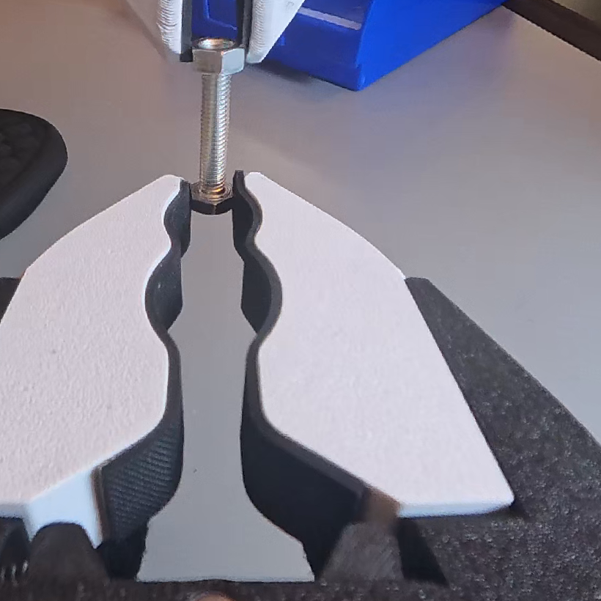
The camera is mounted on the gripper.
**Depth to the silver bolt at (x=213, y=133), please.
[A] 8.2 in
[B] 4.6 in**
B

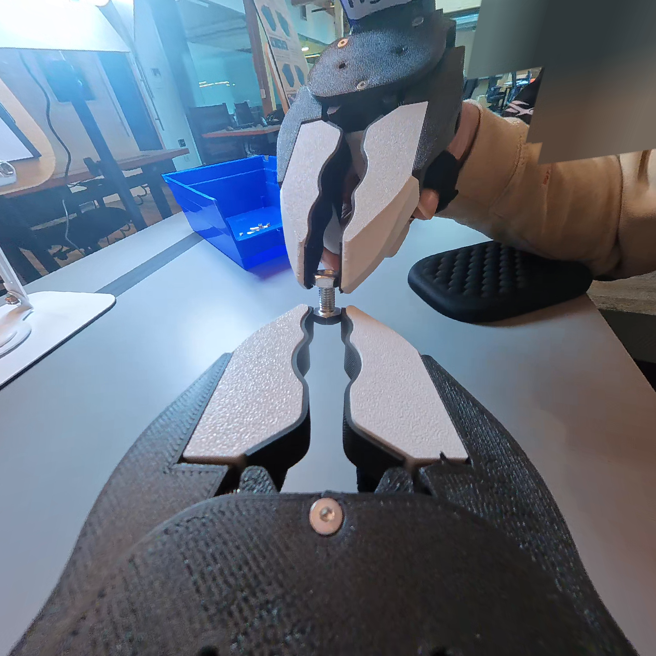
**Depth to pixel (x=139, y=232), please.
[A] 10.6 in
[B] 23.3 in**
B

